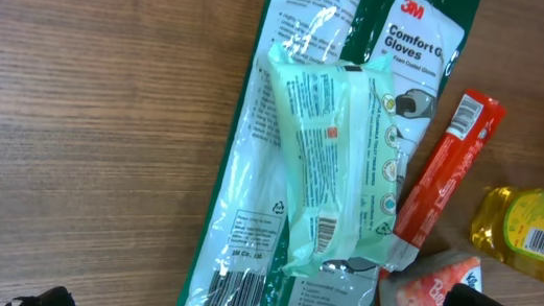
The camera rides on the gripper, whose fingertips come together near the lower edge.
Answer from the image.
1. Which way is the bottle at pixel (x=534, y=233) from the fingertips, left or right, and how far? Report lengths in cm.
Close to 18.1 cm right.
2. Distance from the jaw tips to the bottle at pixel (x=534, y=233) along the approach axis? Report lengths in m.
Close to 0.121 m.
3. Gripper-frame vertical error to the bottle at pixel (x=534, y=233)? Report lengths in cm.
The gripper should go 5.8 cm down.
